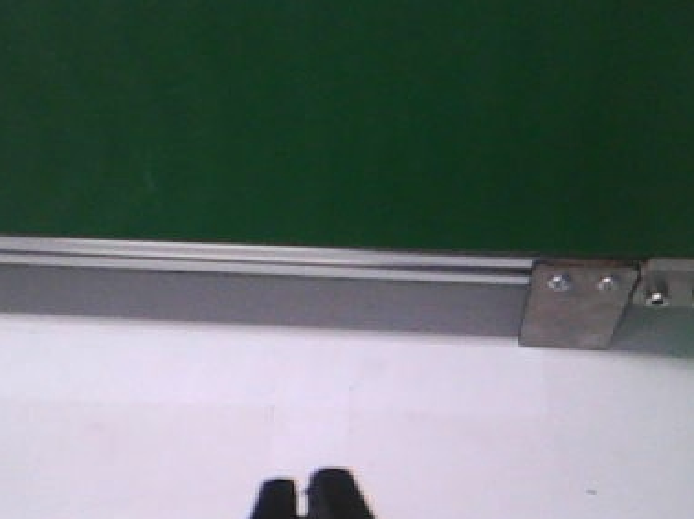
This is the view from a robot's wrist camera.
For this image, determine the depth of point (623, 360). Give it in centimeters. 34.0 cm
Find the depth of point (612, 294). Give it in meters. 0.300 m
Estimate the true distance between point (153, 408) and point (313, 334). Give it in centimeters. 6.9 cm
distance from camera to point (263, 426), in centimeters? 34.2 cm
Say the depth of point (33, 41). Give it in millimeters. 345 mm
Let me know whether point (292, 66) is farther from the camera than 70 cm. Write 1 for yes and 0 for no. 0
